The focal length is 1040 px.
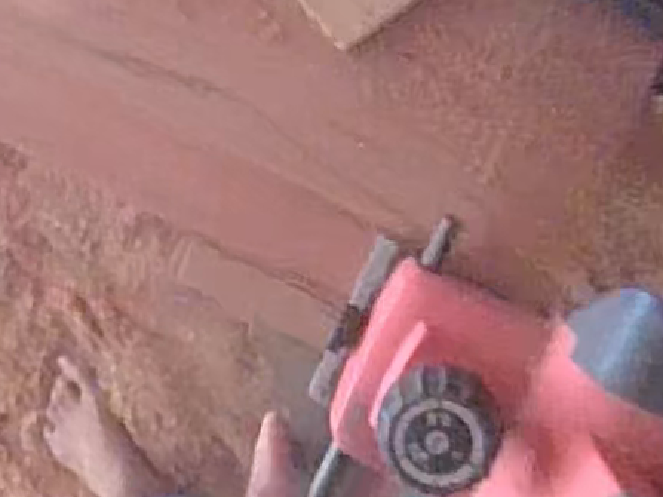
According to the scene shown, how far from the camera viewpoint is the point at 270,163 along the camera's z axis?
0.437m

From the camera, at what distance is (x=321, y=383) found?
438 mm

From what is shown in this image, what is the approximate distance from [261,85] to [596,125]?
0.140 m

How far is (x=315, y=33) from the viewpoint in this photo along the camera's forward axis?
1.389 ft

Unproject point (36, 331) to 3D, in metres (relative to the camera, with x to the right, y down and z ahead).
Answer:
(-0.341, 0.095, 1.218)

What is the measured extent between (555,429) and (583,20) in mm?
166

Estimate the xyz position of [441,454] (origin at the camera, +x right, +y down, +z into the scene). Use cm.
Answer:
(3.6, 6.7, 34.8)

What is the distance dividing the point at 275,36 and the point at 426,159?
81 mm

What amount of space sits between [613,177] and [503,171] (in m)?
0.046

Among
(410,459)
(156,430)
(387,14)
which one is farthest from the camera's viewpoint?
(156,430)

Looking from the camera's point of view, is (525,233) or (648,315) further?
(525,233)

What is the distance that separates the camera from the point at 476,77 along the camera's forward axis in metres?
0.423

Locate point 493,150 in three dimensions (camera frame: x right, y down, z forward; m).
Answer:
(0.067, -0.041, 0.429)

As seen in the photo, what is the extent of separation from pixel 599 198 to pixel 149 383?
2.758 feet

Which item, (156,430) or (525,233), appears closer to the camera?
(525,233)

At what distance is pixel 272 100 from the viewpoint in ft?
1.417

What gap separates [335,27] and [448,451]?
17.7 cm

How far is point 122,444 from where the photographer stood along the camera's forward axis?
120.4cm

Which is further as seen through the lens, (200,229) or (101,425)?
(101,425)

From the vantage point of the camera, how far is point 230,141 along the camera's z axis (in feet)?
1.433

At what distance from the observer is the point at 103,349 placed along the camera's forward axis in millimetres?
1202

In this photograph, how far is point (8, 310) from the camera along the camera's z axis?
3.990 ft

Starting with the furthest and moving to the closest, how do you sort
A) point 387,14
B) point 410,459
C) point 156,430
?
point 156,430 > point 387,14 > point 410,459
